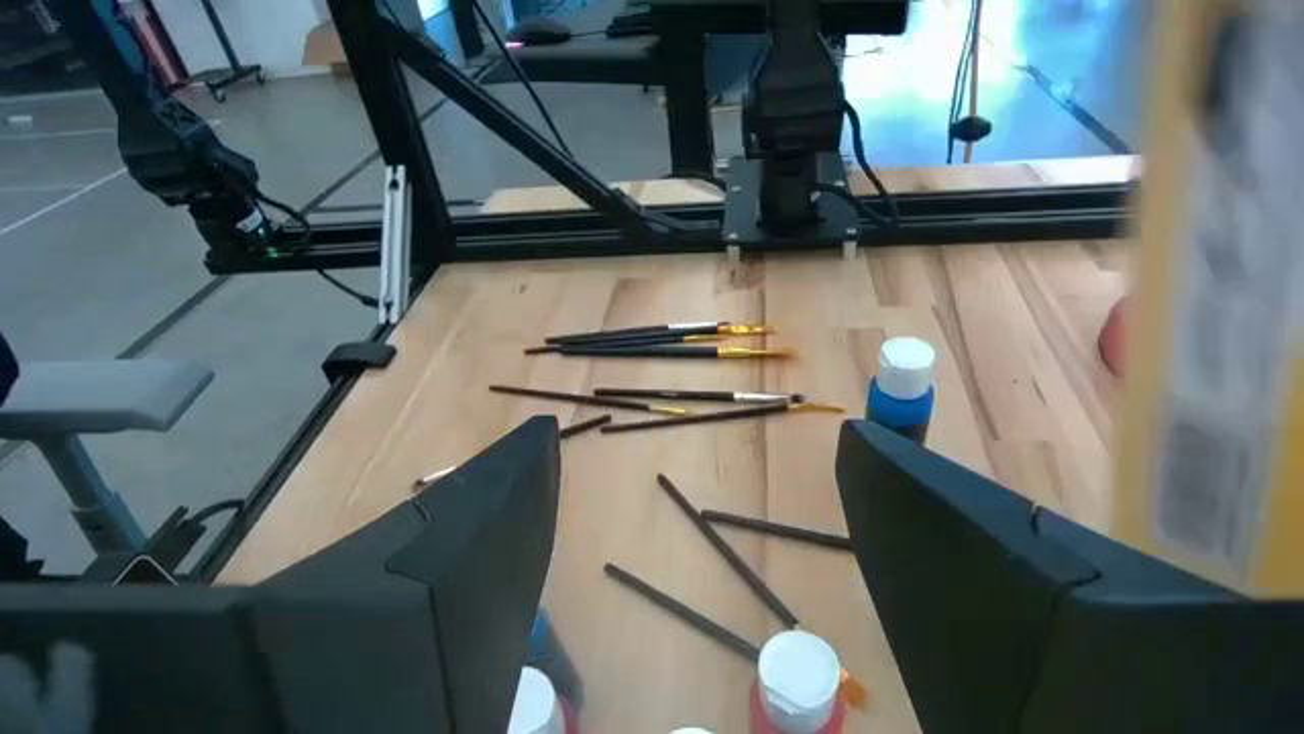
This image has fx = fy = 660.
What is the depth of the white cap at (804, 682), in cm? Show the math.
Real size ≈ 2.6 cm
Opposite edges: (761, 682), (840, 682)
Size in the image = 840 − 761 = 79 px
Distance = focal length × real size / size in the image = 660 × 2.6 / 79 = 21.7 cm
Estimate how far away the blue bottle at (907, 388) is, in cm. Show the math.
Real size ≈ 3.3 cm
Opposite edges: (871, 381), (935, 394)
Size in the image = √((935 − 871)² + (394 − 381)²) = 65 px
Distance = focal length × real size / size in the image = 660 × 3.3 / 65 = 33.5 cm
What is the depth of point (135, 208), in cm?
319.4
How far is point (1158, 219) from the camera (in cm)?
12.2
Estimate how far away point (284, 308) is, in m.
2.290
